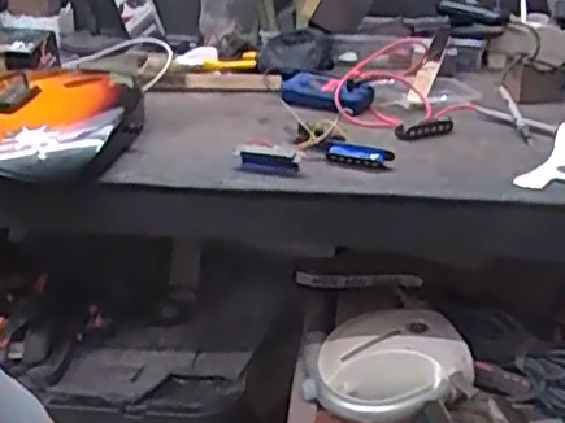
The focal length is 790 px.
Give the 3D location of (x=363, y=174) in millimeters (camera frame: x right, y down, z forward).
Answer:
(82, -38, 803)

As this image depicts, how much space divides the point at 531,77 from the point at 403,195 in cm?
39.8

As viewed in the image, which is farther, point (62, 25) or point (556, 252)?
point (62, 25)

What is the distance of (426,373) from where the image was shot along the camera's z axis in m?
0.99

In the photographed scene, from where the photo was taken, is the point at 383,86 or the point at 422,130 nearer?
the point at 422,130

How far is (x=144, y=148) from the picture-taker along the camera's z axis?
2.904 feet

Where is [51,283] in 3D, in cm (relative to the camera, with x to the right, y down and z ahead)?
(-36.0, 11.2, 123.6)

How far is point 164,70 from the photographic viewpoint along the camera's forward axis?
3.421ft

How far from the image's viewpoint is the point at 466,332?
1091 millimetres

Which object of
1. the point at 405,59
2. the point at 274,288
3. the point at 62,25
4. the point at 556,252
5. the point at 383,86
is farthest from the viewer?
the point at 274,288

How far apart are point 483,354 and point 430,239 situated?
1.083 ft

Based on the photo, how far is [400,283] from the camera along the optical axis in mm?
1187

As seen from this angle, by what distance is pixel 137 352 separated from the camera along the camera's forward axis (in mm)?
1165

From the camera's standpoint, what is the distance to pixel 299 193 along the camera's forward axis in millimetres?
786

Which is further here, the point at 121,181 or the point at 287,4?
the point at 287,4

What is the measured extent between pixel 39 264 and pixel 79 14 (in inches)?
15.58

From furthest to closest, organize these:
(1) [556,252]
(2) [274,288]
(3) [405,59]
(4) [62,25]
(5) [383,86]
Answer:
(2) [274,288]
(4) [62,25]
(3) [405,59]
(5) [383,86]
(1) [556,252]

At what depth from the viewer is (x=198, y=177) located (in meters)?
0.81

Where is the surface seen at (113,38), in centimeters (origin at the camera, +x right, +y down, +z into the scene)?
(-26.1, -26.8, 122.4)

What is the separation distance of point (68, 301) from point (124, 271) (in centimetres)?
9.5

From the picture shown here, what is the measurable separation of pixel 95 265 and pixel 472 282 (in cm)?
58.5

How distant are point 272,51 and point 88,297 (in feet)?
1.54

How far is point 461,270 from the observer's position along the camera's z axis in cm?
120.2
